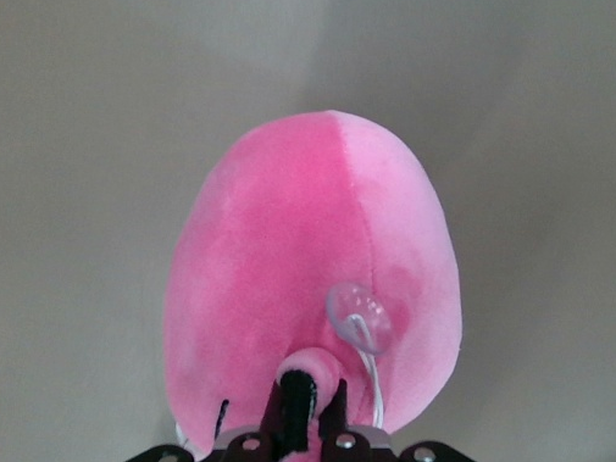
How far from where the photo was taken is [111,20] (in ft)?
1.24

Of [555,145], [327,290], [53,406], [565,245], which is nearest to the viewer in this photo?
[327,290]

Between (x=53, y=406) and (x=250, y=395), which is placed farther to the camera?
(x=53, y=406)

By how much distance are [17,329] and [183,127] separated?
27.1 centimetres

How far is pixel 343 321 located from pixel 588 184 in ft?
1.20

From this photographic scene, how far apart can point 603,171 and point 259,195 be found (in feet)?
1.24

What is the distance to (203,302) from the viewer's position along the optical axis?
171mm

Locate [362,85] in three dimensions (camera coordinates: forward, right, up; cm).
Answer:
(39.0, 4.6, 12.1)

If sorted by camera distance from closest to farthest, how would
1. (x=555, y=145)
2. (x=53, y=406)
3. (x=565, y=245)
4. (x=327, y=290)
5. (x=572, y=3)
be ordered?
(x=327, y=290) < (x=572, y=3) < (x=555, y=145) < (x=565, y=245) < (x=53, y=406)

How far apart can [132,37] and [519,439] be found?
0.57 metres

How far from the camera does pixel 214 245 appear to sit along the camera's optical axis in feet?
0.56

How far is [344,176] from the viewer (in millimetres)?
166

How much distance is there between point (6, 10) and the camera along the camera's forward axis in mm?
379

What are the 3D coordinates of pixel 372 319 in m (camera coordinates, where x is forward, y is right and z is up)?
(0.158, 0.022, -0.030)

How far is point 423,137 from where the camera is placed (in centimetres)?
40.4

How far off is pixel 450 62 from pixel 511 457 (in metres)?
0.45

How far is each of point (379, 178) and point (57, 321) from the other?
1.396ft

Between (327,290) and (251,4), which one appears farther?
(251,4)

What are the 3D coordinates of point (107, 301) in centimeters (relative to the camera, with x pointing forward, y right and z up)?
(47.0, -19.3, -6.9)

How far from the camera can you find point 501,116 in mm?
396

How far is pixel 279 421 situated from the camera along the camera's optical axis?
0.13m

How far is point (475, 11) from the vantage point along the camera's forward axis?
0.37 meters

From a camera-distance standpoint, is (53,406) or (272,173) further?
(53,406)
